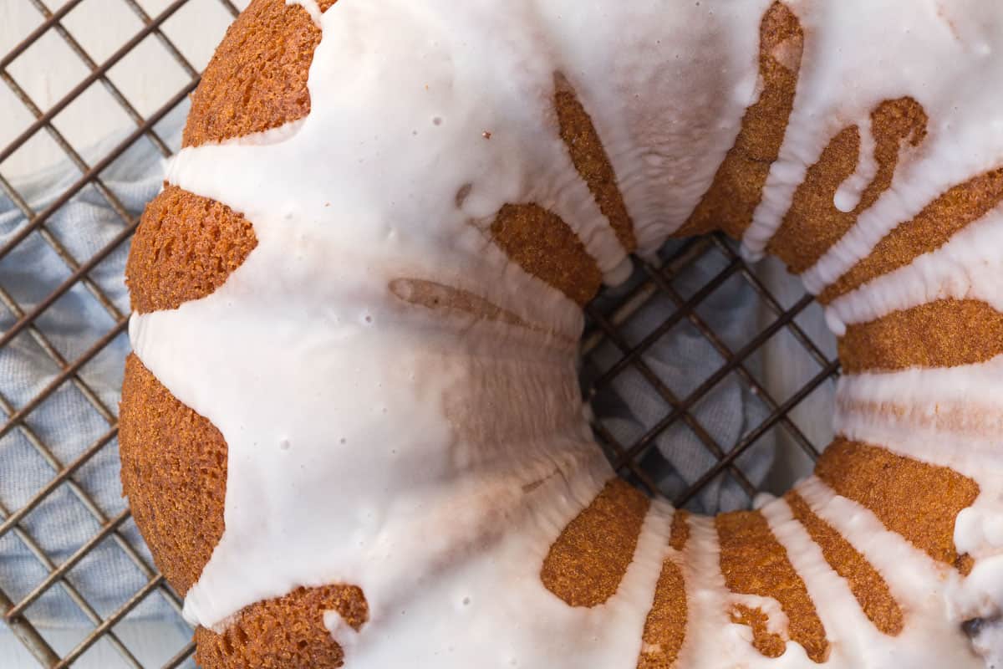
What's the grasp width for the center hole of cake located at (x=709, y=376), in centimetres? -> Roughly 5.5 cm
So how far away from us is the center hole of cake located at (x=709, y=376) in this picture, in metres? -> Roughly 0.280 m
